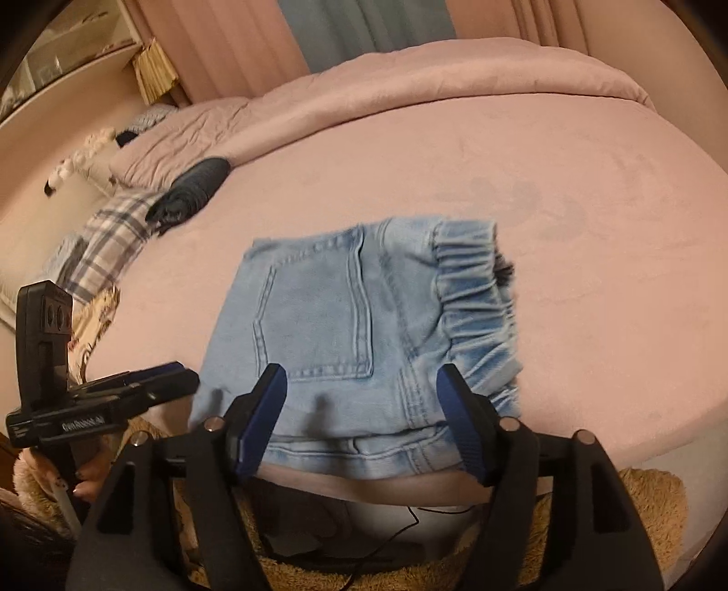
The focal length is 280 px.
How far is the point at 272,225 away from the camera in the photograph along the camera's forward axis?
0.362 m

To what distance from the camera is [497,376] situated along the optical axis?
12.4 centimetres

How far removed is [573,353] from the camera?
0.133 meters

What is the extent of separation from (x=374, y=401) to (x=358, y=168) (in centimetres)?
34.9

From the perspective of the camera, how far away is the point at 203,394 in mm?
199

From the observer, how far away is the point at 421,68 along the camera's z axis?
50.0 centimetres

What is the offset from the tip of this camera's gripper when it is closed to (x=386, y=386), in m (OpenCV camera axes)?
(0.010, 0.011, 0.014)

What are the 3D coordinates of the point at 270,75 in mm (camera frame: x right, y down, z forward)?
(-509, -1205, 1096)

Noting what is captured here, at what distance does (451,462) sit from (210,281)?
0.345 meters

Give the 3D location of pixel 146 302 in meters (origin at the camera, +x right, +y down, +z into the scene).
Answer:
(-0.395, 0.009, 0.391)

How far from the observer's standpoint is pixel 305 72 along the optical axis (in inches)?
42.96

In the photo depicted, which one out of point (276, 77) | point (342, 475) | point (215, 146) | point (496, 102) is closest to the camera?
point (342, 475)

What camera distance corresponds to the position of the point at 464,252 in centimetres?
15.2

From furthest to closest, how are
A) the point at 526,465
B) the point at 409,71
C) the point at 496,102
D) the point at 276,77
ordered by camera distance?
1. the point at 276,77
2. the point at 409,71
3. the point at 496,102
4. the point at 526,465

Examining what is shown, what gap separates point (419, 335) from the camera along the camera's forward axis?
0.150 metres

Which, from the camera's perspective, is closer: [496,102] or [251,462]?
[251,462]

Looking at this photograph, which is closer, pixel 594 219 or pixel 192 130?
pixel 594 219

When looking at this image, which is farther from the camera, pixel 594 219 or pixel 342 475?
pixel 594 219

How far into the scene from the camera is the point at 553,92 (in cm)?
40.3

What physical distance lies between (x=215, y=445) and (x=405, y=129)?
52.4 centimetres

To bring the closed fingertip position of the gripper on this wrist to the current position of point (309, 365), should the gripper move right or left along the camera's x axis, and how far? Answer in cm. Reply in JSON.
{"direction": "left", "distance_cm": 3.6}

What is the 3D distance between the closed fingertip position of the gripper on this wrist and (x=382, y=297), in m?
0.058

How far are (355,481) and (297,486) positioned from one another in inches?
1.62

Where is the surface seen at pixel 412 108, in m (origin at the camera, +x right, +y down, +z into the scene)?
(0.108, -0.420, 0.513)

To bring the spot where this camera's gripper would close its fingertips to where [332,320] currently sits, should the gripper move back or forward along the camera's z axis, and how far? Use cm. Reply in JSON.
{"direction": "forward", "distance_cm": 5.1}

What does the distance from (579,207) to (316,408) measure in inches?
11.07
